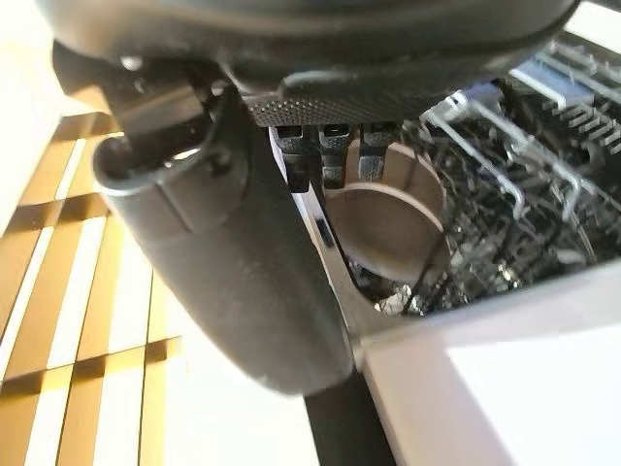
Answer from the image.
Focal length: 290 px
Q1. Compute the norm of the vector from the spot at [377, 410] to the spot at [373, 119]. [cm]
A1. roughly 10.9 cm

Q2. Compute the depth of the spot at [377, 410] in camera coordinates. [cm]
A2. roughly 11.9 cm

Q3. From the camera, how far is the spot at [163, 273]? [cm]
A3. roughly 7.1 cm

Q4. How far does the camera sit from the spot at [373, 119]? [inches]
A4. roughly 3.4 in

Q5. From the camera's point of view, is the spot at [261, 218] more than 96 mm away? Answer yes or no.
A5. no

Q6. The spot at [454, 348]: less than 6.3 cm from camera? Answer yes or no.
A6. no

